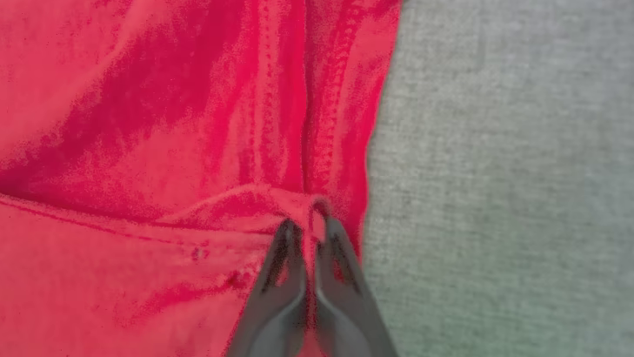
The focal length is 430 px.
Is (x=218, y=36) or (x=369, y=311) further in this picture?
(x=218, y=36)

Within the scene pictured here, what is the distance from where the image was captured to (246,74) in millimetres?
119

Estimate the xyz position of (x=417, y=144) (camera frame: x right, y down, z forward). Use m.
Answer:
(0.026, -0.009, 0.111)

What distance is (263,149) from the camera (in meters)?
0.11

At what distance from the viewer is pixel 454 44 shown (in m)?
0.12

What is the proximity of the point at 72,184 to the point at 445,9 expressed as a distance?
117 millimetres

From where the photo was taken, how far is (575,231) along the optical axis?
10.2 centimetres

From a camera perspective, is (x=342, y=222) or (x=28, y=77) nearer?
(x=342, y=222)

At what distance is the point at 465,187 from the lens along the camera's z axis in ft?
0.35

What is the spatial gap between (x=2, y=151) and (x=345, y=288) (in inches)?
4.32

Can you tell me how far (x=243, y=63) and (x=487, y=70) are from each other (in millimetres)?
65

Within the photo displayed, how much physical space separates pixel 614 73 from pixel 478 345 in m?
0.07

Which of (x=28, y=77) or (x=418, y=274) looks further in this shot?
(x=28, y=77)

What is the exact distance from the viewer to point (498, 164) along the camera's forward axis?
0.11 metres

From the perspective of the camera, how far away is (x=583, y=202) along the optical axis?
0.10m

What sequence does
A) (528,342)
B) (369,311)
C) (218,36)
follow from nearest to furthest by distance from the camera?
1. (369,311)
2. (528,342)
3. (218,36)

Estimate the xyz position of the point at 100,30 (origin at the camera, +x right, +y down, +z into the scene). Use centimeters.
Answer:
(-6.7, -4.6, 13.2)

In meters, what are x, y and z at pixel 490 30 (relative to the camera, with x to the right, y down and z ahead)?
(0.046, -0.039, 0.116)

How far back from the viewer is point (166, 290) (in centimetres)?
11.1

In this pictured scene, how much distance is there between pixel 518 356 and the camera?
3.87 inches

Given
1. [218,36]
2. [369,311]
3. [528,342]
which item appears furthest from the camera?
[218,36]

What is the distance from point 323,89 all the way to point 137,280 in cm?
7.2

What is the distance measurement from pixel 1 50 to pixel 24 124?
0.121 feet
